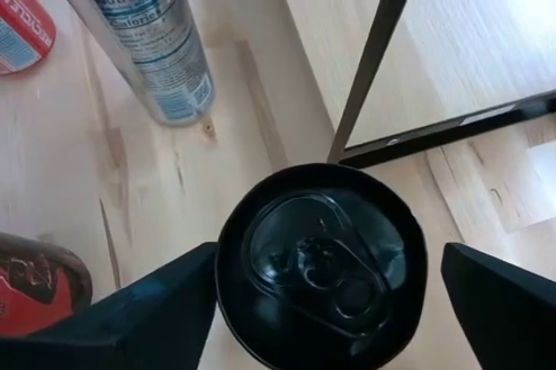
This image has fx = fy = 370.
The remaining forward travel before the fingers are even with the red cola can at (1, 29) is 16 cm.
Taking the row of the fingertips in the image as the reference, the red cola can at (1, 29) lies above it.
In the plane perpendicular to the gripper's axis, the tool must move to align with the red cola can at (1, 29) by 21 cm left and 8 cm up.
